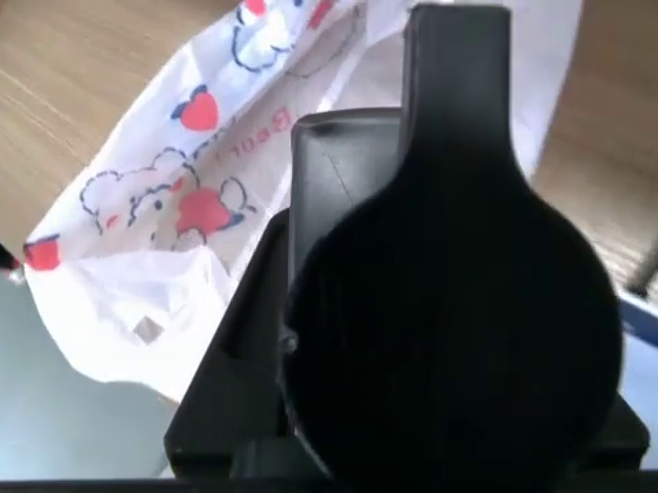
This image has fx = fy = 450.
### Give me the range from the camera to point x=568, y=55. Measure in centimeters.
approximately 21.0 cm

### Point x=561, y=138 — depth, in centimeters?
approximately 26.1 cm

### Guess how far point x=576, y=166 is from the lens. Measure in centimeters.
approximately 25.5 cm

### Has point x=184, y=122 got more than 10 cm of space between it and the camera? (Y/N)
Y

